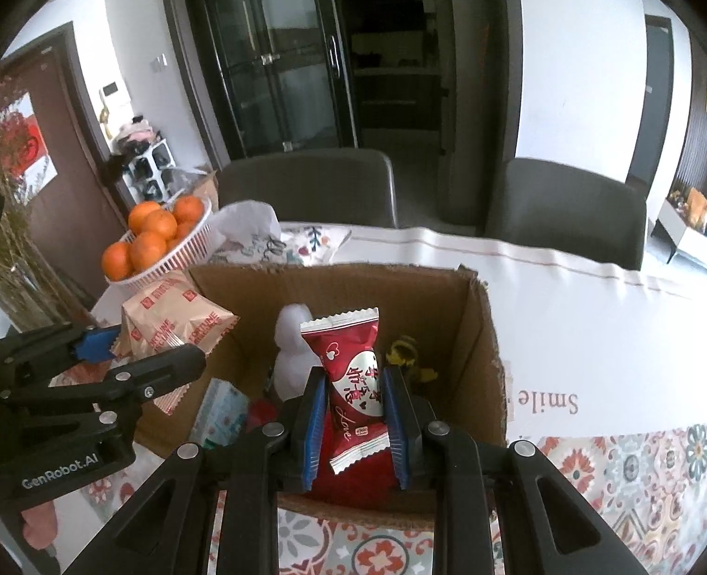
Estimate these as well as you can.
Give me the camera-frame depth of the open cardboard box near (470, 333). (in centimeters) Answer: Depth: 18.0 centimeters.
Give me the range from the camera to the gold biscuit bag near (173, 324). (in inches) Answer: Somewhere near 4.7 inches.
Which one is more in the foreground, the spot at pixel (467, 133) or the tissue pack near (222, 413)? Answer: Closer: the tissue pack near (222, 413)
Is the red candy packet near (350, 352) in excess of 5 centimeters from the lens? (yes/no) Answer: Yes.
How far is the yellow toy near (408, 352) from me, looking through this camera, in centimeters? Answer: The depth is 22.1 centimeters.
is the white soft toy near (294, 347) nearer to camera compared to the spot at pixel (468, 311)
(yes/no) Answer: No.
